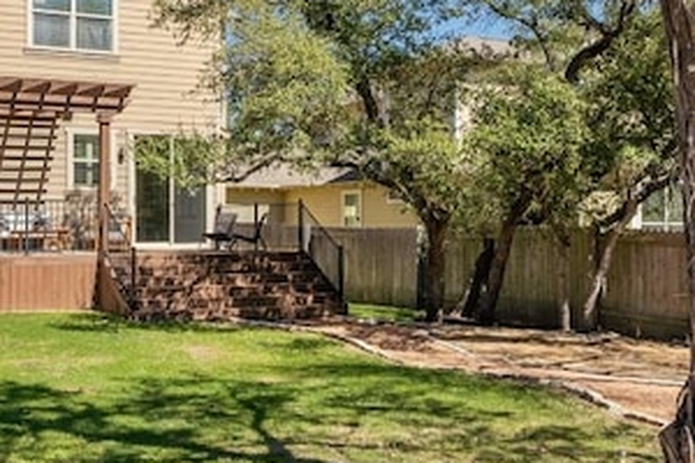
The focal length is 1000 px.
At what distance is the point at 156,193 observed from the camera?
19.0m

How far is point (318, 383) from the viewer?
10.1 m

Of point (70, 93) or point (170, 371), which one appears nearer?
point (170, 371)

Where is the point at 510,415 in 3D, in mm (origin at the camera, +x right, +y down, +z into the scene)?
(1354, 1555, 8650)

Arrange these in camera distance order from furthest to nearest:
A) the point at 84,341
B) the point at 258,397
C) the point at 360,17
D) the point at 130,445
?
the point at 360,17, the point at 84,341, the point at 258,397, the point at 130,445

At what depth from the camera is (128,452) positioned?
6808 mm

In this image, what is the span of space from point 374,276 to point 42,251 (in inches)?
314

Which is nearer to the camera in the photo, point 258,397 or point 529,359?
point 258,397

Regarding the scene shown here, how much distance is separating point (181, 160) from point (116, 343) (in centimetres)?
400

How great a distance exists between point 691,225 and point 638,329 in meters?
10.9

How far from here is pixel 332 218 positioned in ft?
96.7

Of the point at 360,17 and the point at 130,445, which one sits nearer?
the point at 130,445

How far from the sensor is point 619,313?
53.8 feet

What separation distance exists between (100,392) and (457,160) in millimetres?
6988

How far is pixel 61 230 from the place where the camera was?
53.6ft

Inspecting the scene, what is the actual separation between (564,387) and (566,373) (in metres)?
1.33

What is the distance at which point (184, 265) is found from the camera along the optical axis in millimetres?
16450

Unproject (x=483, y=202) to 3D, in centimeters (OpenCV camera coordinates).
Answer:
(200, -43, 1542)

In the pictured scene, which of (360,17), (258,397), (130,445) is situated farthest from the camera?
(360,17)

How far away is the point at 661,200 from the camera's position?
2298cm

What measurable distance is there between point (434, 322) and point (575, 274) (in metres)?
2.44

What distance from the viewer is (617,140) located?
14.0m

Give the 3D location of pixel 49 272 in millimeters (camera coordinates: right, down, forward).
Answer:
(-4693, 639, 15347)
